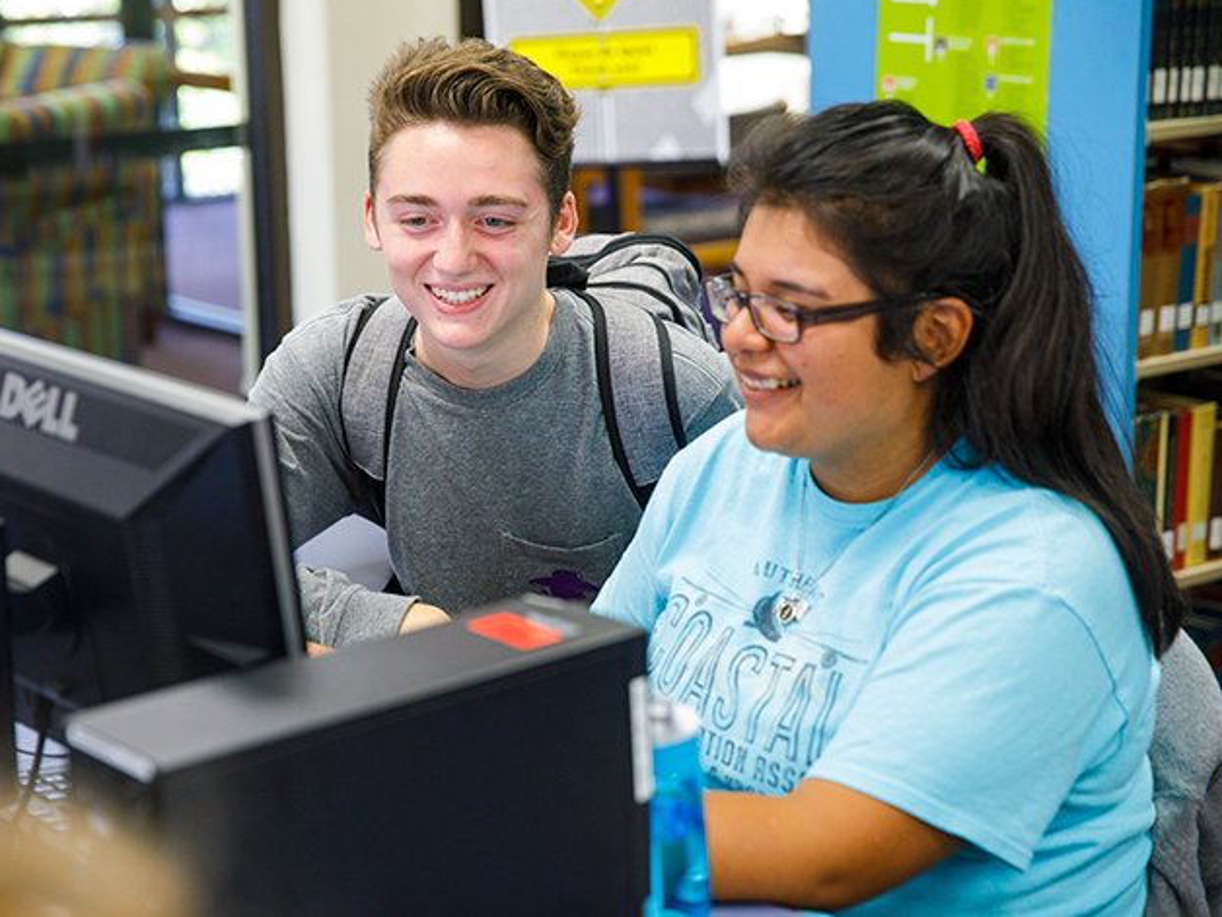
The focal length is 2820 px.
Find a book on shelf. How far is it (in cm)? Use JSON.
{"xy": [1189, 472], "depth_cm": 349.8}
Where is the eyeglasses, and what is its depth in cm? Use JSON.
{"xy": [790, 314], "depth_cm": 200.9}
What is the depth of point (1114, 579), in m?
1.951
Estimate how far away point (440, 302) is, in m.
2.414
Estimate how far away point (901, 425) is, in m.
2.035
